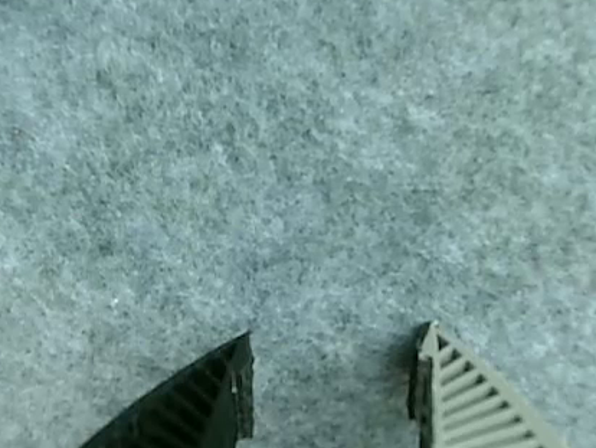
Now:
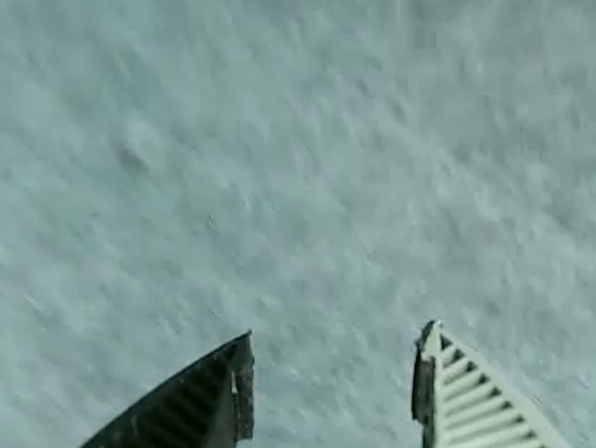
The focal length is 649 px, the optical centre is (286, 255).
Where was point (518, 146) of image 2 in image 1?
out of view
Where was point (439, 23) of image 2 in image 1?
out of view
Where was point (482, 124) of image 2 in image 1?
out of view
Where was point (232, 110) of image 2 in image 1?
out of view
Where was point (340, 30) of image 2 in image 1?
out of view
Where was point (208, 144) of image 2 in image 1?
out of view
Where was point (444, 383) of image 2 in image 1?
on the gripper
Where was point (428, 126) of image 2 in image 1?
out of view
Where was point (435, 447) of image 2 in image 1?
on the gripper
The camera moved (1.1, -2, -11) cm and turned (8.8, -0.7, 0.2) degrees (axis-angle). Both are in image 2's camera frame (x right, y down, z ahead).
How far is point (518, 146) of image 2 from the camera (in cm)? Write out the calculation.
In image 1: out of view, so can't triangulate
Depth by eye ≈ 20.7 cm
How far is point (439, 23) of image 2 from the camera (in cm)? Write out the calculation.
In image 1: out of view, so can't triangulate
Depth by eye ≈ 20.7 cm
